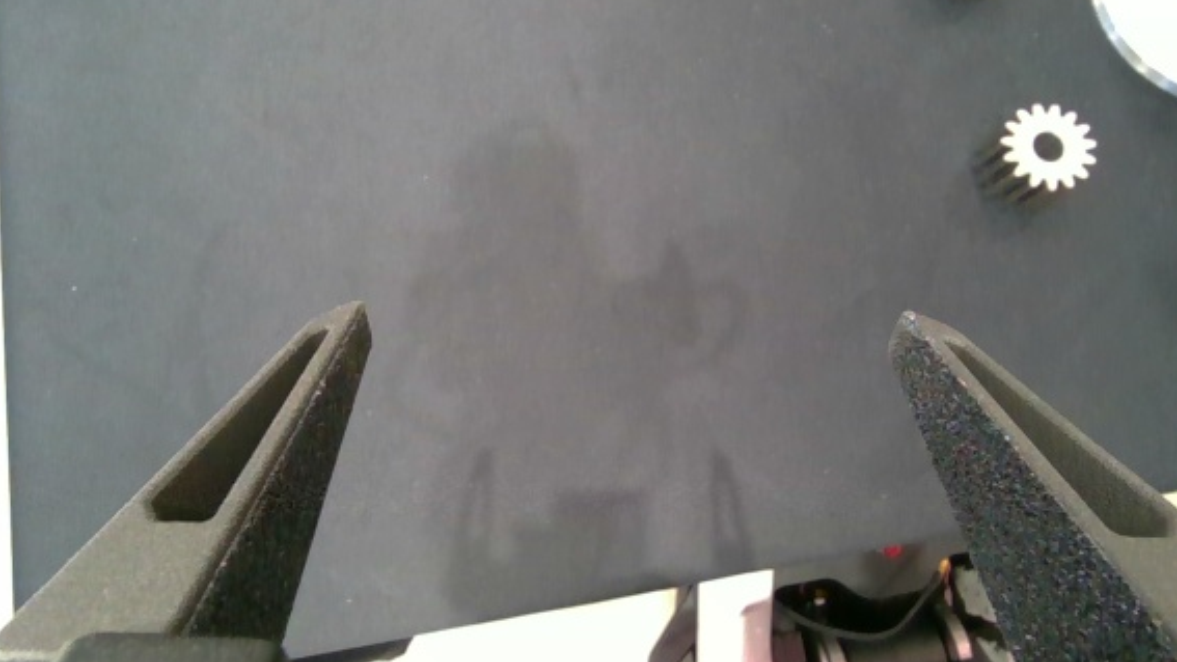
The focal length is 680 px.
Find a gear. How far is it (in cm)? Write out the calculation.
Location: (1038, 160)
Edge pixels: (1021, 111), (1047, 194)
Size in the image = √((1047 - 1021)² + (194 - 111)²) = 87 px
Actual size ≈ 4.1 cm
Depth = focal length · actual size / size in the image = 680 · 4.1 / 87 = 32.0 cm
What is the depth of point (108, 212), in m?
0.330
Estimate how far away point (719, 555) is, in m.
0.303
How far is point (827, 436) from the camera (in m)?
0.310
